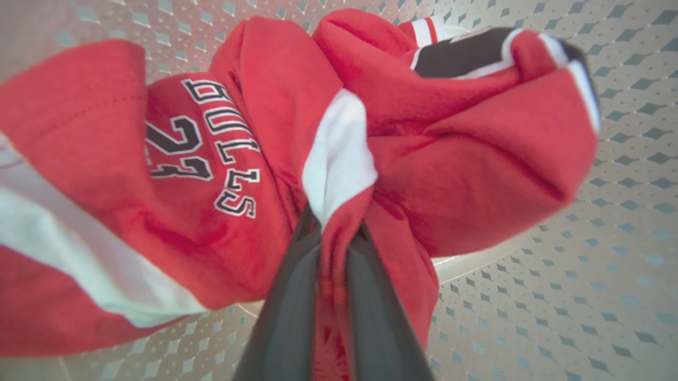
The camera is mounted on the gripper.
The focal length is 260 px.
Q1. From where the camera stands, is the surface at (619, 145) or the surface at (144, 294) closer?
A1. surface at (144, 294)

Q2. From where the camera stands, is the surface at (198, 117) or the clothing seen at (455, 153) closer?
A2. clothing seen at (455, 153)

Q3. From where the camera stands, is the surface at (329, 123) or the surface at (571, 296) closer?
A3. surface at (329, 123)

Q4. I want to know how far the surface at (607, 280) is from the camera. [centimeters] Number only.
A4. 12.9

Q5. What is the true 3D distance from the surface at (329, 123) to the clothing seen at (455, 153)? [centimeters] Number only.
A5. 4.2

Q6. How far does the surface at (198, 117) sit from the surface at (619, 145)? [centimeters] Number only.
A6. 21.2

